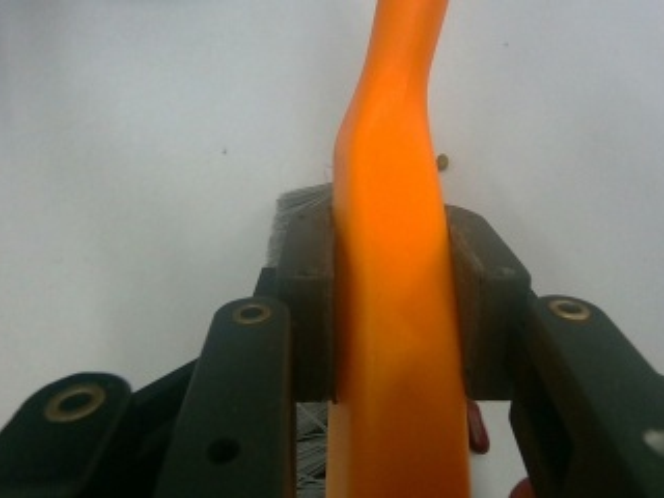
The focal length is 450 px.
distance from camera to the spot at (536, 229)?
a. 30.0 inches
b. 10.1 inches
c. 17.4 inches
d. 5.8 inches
d
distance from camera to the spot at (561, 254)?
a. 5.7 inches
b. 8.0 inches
a
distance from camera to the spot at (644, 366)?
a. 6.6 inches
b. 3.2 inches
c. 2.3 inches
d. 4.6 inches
c
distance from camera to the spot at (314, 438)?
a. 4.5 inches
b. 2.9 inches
a
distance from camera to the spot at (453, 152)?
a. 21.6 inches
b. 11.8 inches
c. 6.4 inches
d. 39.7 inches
c
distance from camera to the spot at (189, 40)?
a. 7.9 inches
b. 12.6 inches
a
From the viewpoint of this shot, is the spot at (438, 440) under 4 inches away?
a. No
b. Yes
b
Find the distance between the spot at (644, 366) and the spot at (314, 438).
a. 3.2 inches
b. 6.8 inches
a
